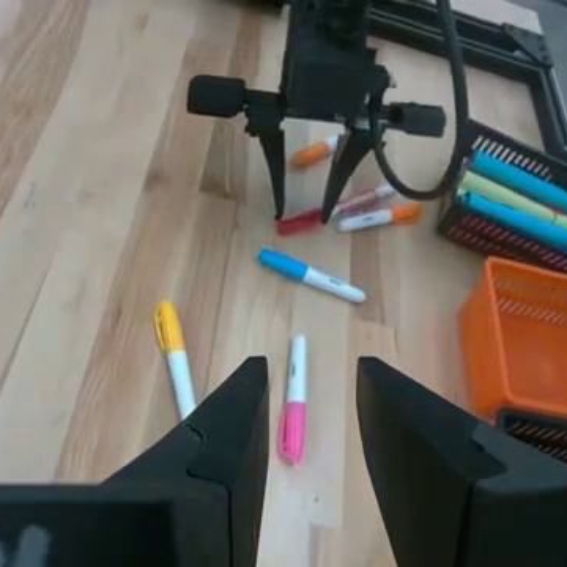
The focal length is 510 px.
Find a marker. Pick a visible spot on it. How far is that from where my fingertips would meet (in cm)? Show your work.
Where the fingertips would meet: pixel (312, 373), depth ≈ 10.9 cm
Marker: pixel (273, 259), depth ≈ 38.4 cm
Ahead = object depth − fingertip depth = 38.4 − 10.9 = 27.5 cm
Right of the fingertips ≈ -0.3 cm
Down from the fingertips ≈ -3.9 cm
Straight-line distance = √(ahead² + right² + down²) = √(27.5² + (-0.3)² + (-3.9)²) = 27.8 cm
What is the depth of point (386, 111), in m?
0.36
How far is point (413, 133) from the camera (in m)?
0.36
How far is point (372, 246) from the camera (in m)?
0.43
